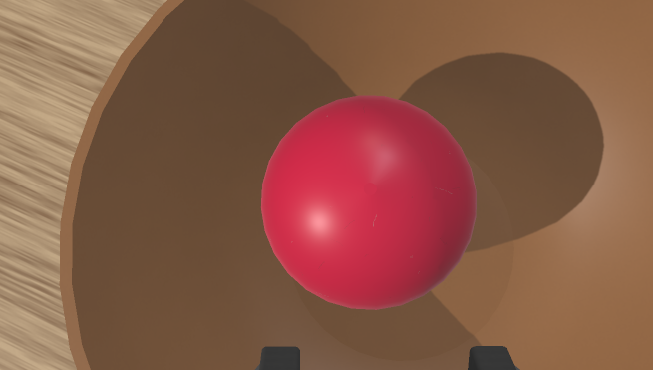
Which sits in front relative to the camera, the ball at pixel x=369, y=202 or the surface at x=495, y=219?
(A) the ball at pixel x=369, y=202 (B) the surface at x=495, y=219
(A) the ball at pixel x=369, y=202
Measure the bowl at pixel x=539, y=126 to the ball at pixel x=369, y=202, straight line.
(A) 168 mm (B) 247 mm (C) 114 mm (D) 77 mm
(D) 77 mm
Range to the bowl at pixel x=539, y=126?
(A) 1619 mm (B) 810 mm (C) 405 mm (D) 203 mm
(D) 203 mm
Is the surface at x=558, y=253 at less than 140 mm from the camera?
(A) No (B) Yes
(A) No
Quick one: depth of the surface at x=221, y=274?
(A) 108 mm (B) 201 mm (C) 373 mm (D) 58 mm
(B) 201 mm
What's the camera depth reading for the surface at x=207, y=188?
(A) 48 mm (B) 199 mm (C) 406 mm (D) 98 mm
(B) 199 mm
